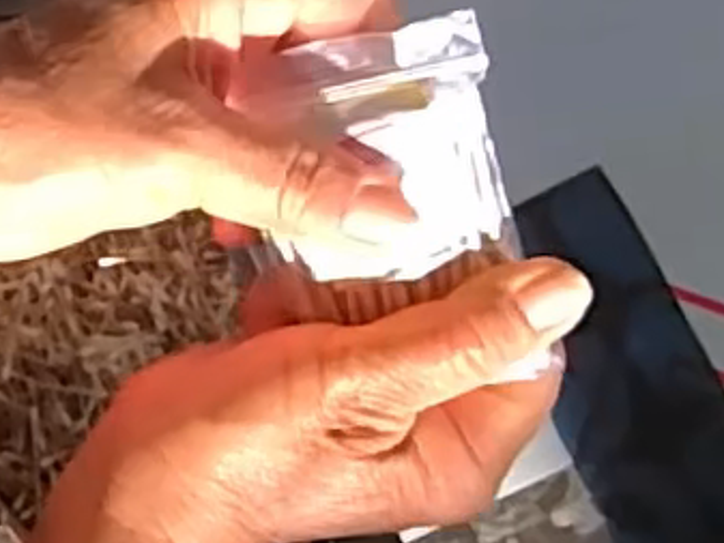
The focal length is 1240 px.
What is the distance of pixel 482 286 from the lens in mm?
289

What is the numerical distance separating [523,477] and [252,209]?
0.22 m

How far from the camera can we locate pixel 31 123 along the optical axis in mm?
245

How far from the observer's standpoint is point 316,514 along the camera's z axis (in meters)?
0.29

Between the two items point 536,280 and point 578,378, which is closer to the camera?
point 536,280

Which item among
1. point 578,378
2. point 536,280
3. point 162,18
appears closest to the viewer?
point 162,18

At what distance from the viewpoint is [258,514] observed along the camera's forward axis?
287 mm

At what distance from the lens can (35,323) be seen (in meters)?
0.80

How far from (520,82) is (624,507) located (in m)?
0.15

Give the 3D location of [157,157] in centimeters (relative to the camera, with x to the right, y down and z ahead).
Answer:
(-4.2, -2.3, 24.8)

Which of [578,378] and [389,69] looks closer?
[389,69]

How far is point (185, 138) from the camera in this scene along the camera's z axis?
24.8 centimetres

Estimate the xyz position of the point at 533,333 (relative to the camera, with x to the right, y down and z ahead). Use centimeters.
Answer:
(3.7, 1.4, 28.9)

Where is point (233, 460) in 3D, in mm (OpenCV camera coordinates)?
(-30, 43, 280)

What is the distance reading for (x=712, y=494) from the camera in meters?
0.45

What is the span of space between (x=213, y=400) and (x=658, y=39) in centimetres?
26.8

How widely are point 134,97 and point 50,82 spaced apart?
0.02 meters

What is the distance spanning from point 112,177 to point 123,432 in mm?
70

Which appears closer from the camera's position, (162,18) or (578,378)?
(162,18)

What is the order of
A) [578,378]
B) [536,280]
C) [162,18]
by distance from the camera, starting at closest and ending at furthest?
[162,18], [536,280], [578,378]

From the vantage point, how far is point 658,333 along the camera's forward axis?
1.513 feet

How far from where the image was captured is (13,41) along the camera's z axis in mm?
253

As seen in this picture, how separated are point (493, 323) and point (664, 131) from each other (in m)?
0.21
